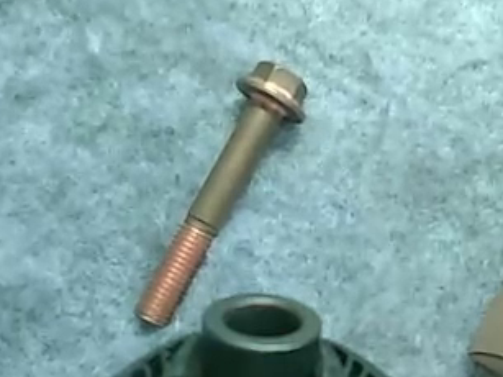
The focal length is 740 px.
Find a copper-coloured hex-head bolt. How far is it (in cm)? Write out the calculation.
Pixel: (274, 92)
Edge pixels: (175, 312), (285, 67)
Apparent size = sqrt((285 - 175)**2 + (312 - 67)**2) = 269 px
Actual size ~ 7.1 cm
Distance from the camera = focal length * actual size / apparent size = 740 * 7.1 / 269 = 19.5 cm
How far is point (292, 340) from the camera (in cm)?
11.8
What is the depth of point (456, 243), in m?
0.202
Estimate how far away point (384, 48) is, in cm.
21.0
